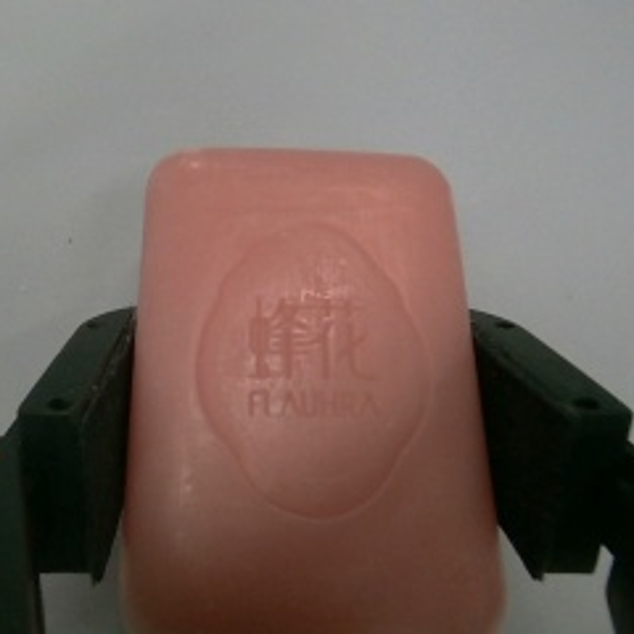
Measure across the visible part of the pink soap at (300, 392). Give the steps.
Real size ≈ 4.7 cm
Endpoints: (136, 392), (476, 392)
Apparent size = 476 - 136 = 340 px
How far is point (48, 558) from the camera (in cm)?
6.9
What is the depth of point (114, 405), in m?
0.08
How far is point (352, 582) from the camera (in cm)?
6.8
